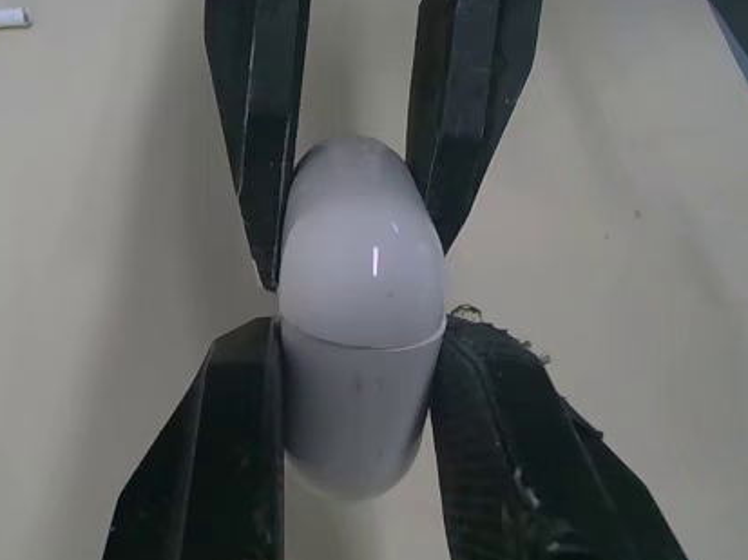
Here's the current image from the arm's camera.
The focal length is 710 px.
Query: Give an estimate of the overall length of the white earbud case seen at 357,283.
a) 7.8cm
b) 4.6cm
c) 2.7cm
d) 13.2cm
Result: b
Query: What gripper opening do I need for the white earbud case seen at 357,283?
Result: 1.9cm.
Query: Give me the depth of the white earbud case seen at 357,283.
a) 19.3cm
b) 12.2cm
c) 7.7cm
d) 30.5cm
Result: c
